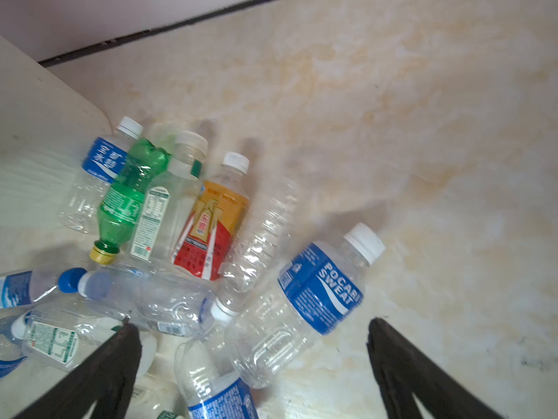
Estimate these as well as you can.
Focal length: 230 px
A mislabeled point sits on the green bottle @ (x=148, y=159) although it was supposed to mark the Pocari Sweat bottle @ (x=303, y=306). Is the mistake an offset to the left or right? left
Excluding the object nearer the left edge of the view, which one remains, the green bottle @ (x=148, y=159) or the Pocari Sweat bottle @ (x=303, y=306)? the Pocari Sweat bottle
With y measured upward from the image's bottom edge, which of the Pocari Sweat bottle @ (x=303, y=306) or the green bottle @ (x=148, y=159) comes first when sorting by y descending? the green bottle
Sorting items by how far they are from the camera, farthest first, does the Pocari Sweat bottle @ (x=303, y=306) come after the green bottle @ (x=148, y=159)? yes
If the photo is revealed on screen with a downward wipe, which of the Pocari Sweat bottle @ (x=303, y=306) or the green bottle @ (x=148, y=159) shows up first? the green bottle
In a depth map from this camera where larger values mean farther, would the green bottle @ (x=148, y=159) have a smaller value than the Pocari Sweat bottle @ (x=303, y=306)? no
